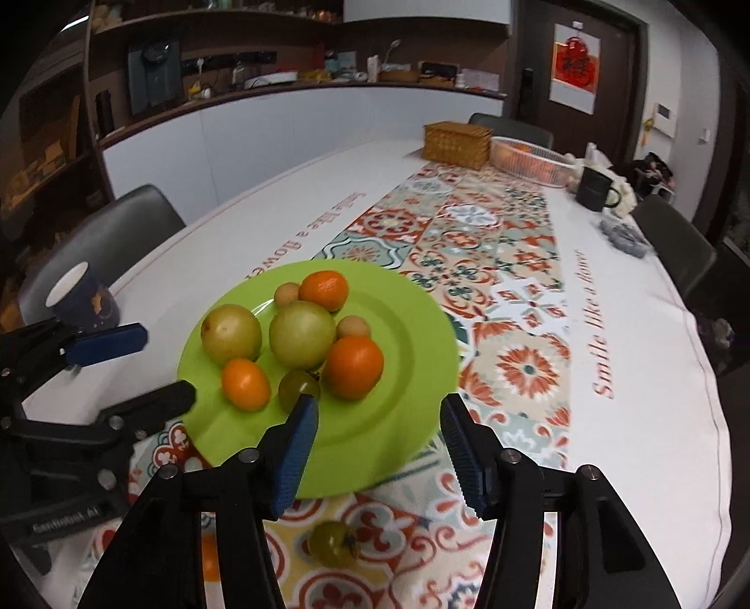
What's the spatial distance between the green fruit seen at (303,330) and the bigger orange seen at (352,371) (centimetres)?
They're about 4.3cm apart.
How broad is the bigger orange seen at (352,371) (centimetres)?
That'd be about 3.6cm.
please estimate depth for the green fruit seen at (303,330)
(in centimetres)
Estimated at 18.6cm.
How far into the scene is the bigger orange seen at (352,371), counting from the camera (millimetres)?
Its depth is about 172mm.
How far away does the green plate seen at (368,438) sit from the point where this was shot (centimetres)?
16.7cm or so.
